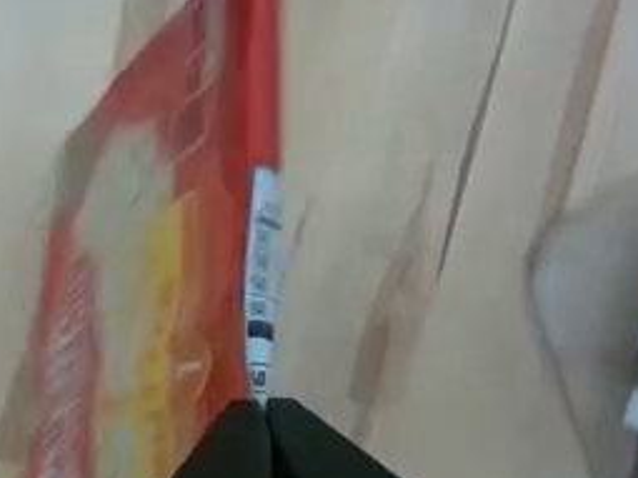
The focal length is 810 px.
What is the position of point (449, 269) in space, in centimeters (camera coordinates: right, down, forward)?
(4.4, 1.1, 29.7)

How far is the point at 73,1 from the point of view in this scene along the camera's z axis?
0.244m

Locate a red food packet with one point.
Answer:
[146, 306]

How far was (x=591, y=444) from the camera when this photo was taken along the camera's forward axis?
0.321m

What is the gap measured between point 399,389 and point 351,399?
0.061 feet

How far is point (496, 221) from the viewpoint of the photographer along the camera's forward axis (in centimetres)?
30.6

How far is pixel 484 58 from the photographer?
0.305 meters

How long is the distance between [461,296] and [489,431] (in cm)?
5.1

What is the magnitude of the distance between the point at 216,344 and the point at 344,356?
6.36 inches

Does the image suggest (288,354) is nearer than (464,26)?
Yes

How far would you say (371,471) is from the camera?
0.270 ft

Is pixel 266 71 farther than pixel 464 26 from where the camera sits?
No

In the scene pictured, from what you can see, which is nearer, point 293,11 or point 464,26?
point 293,11

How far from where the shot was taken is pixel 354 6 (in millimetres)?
284

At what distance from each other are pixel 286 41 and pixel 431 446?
14.9 centimetres

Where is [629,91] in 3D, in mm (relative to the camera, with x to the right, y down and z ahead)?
(115, -55, 332)

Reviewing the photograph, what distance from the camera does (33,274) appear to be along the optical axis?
236 millimetres

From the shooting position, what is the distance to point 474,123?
0.994 feet
